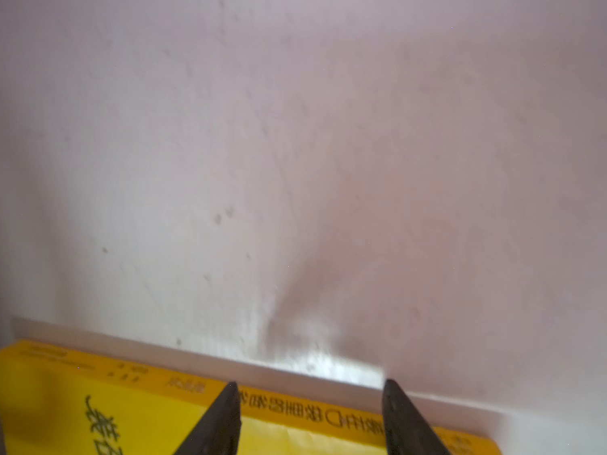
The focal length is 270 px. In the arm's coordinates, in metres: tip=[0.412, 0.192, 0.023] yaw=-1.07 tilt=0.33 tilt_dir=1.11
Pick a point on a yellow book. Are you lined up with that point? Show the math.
Yellow book: pixel (98, 418)
Going straight down, the gripper lands at: (323, 371)
Gap right in the image ≈ -0.091 m
Gap up in the image ≈ -0.021 m
Image right, in the arm's axes = (cos(yaw), sin(yaw)) = (cos(-1.07), sin(-1.07)) = (0.480, -0.877)
Image up, in the arm's axes = (-sin(yaw), cos(yaw)) = (0.877, 0.480)
Move = gap right · image right + gap up · image up = -0.091 · (0.480, -0.877) + (-0.021) · (0.877, 0.480) = (-0.062, 0.070) m
Target = tip + move = (0.412, 0.192) + (-0.062, 0.070) = (0.350, 0.262) m
Distance to move = √((-0.062)² + 0.070²) = 0.094 m
Lined up (within 0.02 m)? 0.094 ≥ 0.02, so no
